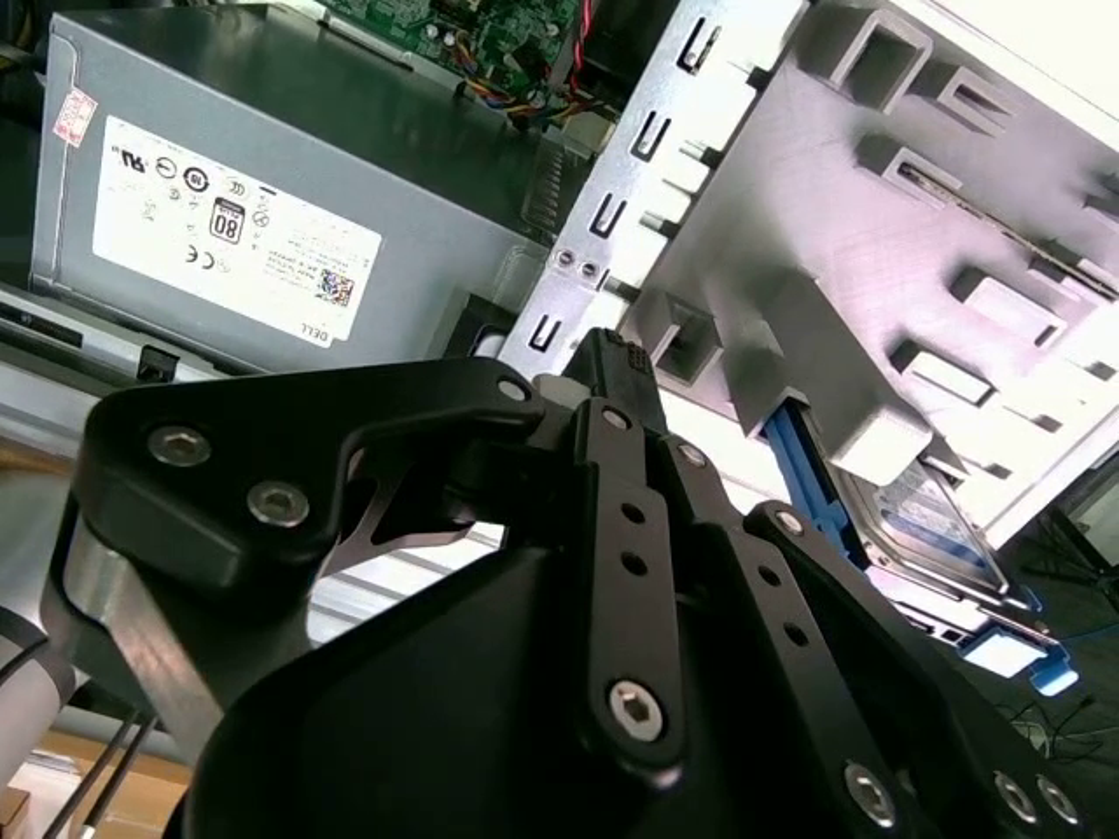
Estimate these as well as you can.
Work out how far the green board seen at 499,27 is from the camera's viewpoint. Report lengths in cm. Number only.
29.0

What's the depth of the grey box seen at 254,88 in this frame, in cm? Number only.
19.3

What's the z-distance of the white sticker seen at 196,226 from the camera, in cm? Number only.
19.7

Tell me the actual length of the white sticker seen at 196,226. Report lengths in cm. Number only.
7.7

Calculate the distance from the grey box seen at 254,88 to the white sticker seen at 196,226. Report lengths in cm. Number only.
4.2

